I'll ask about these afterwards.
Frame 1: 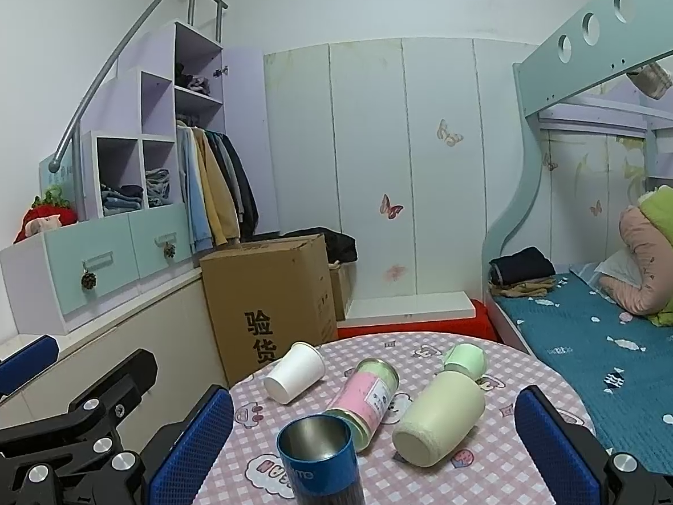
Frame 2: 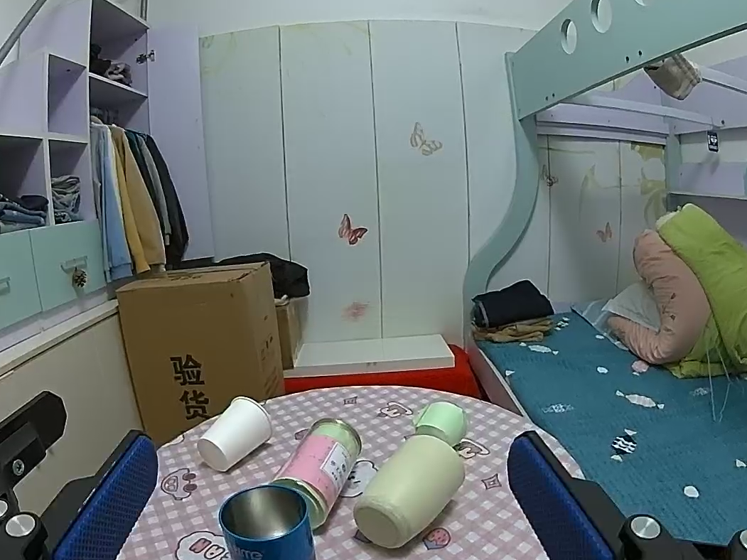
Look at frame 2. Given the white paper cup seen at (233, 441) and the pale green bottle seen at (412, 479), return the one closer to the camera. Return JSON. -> {"estimate": "pale green bottle"}
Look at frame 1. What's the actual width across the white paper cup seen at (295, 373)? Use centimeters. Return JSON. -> {"estimate_cm": 6.4}
